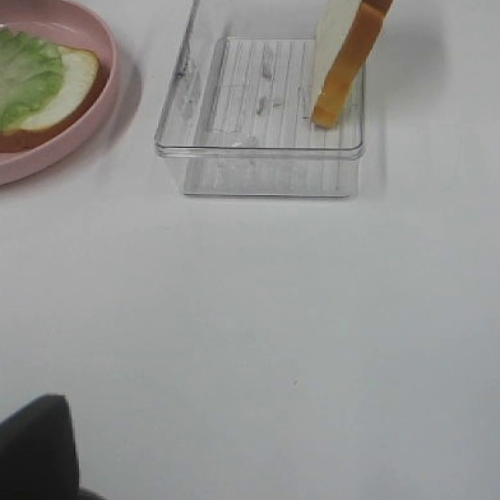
Distance the end effector must still advance to draw level with the bread slice at (350, 28)?
~31.3 cm
Looking at the wrist camera feed, what's the up/down separation between the bread slice at (350, 28) and the gripper's pointing line?
up by 6.7 cm
Please report the left/right offset of the bread slice at (350, 28) from the gripper.
right by 3.9 cm
